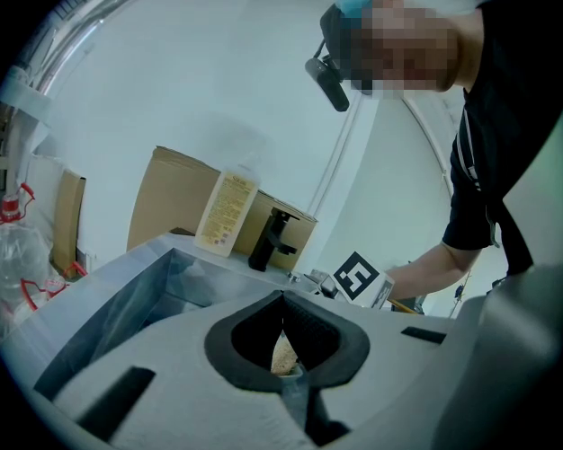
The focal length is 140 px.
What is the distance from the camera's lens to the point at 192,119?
0.345 metres

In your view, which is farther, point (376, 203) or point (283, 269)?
point (376, 203)

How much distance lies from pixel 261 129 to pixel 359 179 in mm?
614

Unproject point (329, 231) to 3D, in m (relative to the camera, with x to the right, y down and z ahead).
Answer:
(0.189, 0.025, 0.516)

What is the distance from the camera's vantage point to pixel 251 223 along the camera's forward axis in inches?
16.73

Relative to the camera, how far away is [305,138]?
46.0 cm

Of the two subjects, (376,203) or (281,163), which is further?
(376,203)

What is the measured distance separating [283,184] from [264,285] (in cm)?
33.3

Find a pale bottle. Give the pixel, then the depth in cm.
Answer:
(224, 213), 30.1 cm

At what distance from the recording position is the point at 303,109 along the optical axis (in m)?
0.437

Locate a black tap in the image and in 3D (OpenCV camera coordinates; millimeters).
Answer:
(270,236), at (-25, 26, 302)

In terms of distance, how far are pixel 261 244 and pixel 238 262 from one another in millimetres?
77

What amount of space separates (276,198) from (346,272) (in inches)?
13.01

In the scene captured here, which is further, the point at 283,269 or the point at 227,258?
the point at 283,269

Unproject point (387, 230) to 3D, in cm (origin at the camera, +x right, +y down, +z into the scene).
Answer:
(78.2, 4.0, 85.8)

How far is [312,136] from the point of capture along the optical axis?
1.525 feet

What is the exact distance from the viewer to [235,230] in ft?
1.051

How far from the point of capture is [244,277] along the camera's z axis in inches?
11.92

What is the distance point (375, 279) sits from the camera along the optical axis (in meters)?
0.144
